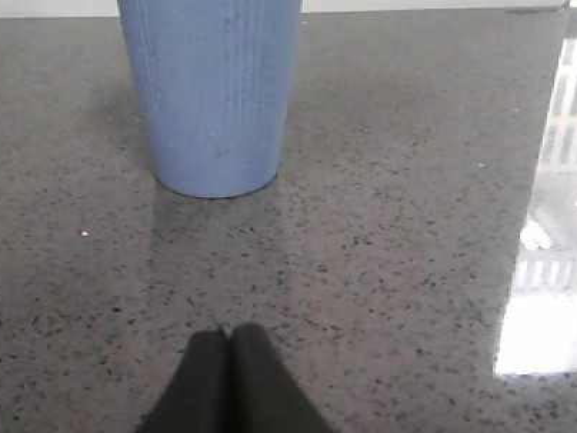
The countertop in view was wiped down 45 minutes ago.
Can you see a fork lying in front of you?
No, there is no fork in view.
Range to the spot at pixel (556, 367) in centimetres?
Depth: 21.9 cm.
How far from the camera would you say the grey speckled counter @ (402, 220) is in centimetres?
The grey speckled counter @ (402, 220) sits about 28.6 cm away.
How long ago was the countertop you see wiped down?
45 minutes ago
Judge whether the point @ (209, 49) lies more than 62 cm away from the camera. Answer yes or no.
No.
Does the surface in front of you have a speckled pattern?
Yes, it is covered in small specks.
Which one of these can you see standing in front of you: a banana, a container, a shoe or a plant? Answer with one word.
Container
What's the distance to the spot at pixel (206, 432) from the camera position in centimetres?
I'd estimate 8.2 cm.
